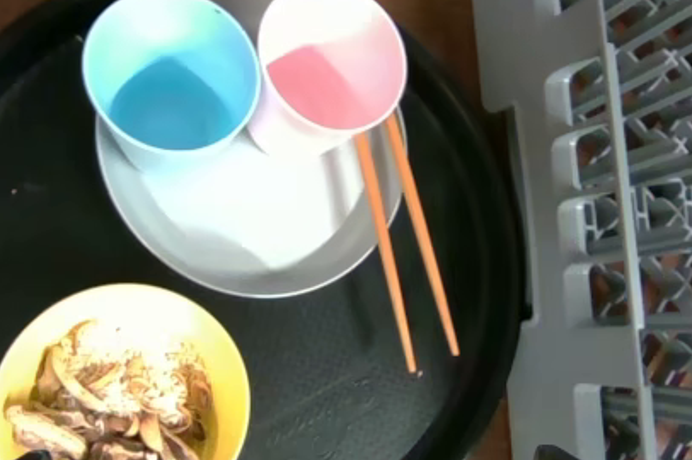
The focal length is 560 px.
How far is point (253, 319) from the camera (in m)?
0.336
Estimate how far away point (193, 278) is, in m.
0.307
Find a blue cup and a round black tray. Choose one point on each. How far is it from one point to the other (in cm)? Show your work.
Blue cup: at (169, 62), depth ≈ 27.9 cm
Round black tray: at (14, 237), depth ≈ 30.2 cm
Gap in the image plane ≈ 12.5 cm
Depth gap = 30.2 − 27.9 = 2.3 cm
Total distance = √(gap in the image plane² + depth gap²) = √(12.5² + 2.3²) = 12.7 cm
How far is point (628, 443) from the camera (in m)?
0.323
